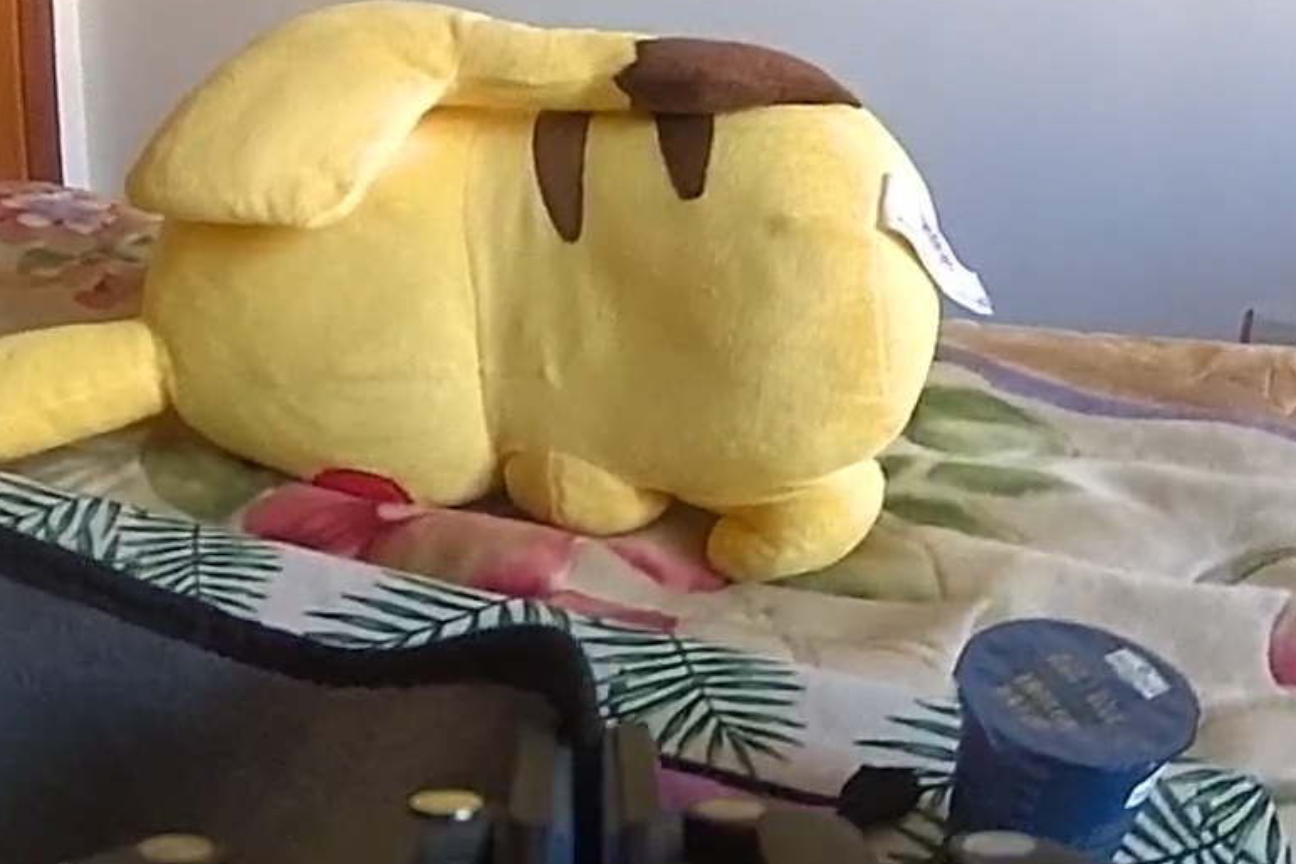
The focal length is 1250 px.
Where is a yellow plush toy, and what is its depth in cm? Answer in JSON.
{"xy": [603, 279], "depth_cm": 52.4}
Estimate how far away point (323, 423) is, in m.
0.549
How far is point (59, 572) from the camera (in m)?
0.190
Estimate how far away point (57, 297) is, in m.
0.782
